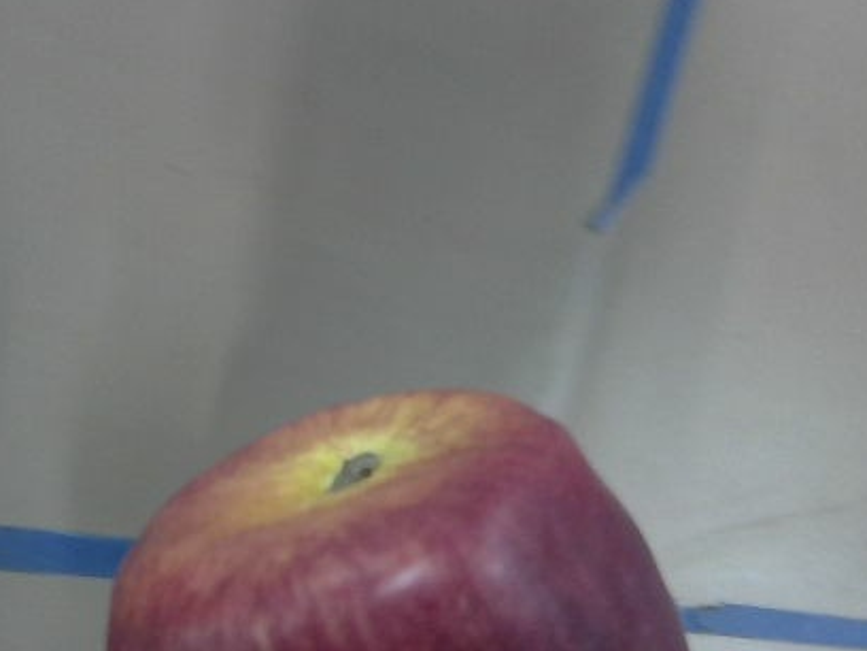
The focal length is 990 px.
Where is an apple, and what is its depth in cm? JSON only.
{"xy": [398, 639], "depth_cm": 11.4}
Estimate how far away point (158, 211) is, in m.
0.215
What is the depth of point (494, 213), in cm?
24.2
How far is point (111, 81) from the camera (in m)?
0.207
